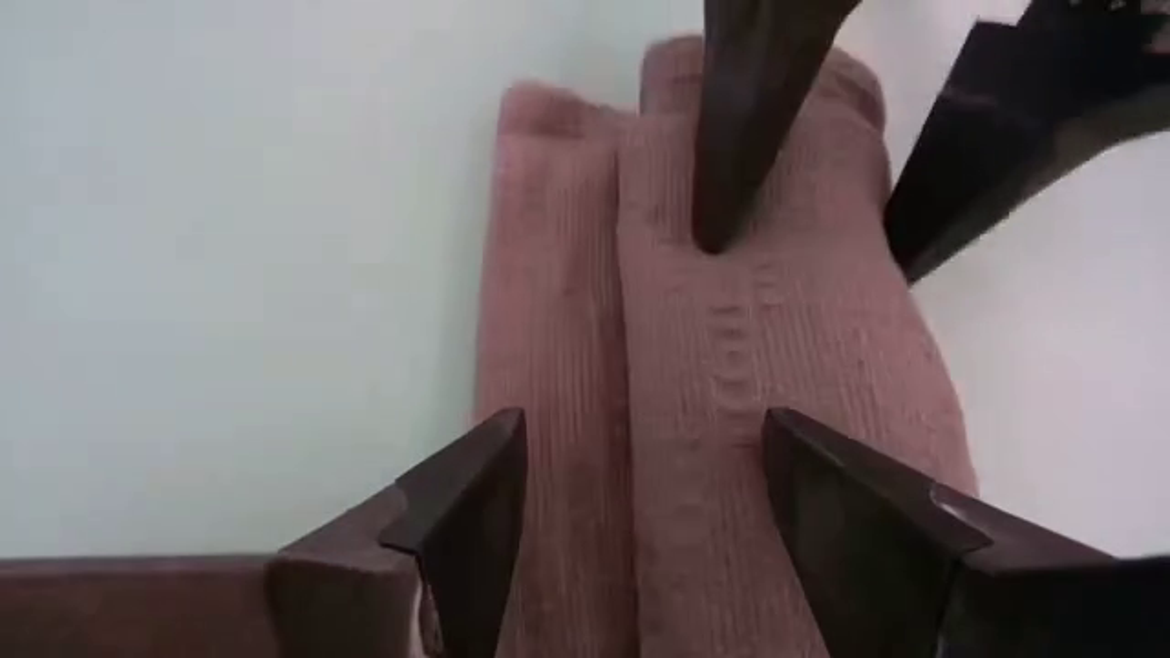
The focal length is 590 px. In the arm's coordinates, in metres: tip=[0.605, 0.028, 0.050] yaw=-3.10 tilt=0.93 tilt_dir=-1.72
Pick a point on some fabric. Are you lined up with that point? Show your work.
Fabric: at (551, 368)
Where the gripper would land, going straight down: (633, 452)
Gap right in the picture ≈ -0.016 m
Gap up in the picture ≈ 0.020 m
Picture right, in the arm's axes = (cos(yaw), sin(yaw)) = (cos(-3.10), sin(-3.10)) = (-0.999, -0.042)
Picture up, in the arm's axes = (-sin(yaw), cos(yaw)) = (0.042, -0.999)
Move = gap right × picture right + gap up × picture up = -0.016 × (-0.999, -0.042) + 0.020 × (0.042, -0.999) = (0.017, -0.019) m
New position = tip + move = (0.605, 0.028) + (0.017, -0.019) = (0.622, 0.009) m
Distance to move = √(0.017² + (-0.019)²) = 0.025 m
Lined up (within 0.02 m)? 0.025 ≥ 0.02, so no
